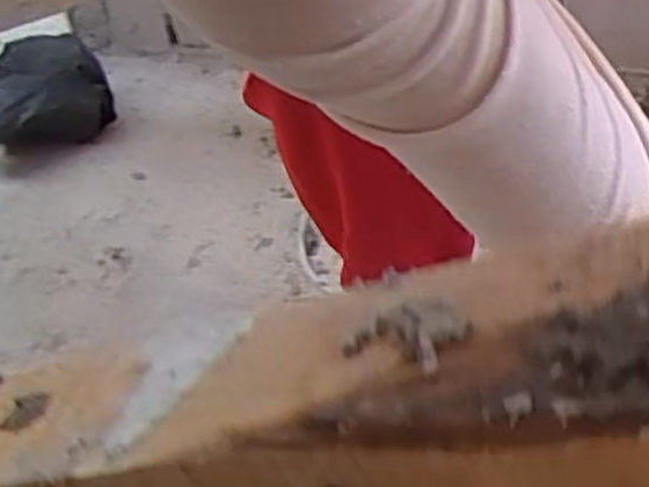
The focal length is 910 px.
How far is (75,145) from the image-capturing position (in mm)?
1216

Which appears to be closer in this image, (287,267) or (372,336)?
(372,336)

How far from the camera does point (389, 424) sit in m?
0.138

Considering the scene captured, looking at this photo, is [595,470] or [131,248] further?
[131,248]

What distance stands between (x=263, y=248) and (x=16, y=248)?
303mm

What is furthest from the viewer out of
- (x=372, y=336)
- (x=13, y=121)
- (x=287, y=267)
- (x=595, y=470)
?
(x=13, y=121)

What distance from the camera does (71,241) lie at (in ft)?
3.634

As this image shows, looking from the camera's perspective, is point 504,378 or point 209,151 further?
point 209,151

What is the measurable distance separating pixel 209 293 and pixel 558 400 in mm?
897

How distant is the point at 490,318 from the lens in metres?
0.145

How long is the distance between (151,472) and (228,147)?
106.3 cm

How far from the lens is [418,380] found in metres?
0.141

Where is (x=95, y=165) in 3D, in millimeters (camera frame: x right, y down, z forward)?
(-299, -102, 1194)

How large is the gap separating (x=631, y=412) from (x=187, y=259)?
956mm

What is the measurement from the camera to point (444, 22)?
0.305 metres

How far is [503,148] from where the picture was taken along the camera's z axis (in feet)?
1.092

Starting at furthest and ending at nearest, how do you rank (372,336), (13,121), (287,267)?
(13,121), (287,267), (372,336)

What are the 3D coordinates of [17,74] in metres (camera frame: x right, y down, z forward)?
(-0.410, -0.226, 1.224)

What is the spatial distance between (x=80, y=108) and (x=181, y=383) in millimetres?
1117

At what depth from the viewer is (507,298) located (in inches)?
5.78

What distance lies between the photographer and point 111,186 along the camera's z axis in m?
1.171

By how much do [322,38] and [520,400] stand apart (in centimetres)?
18.3

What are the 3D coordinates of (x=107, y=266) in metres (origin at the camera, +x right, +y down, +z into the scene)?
(-0.257, 0.027, 1.081)
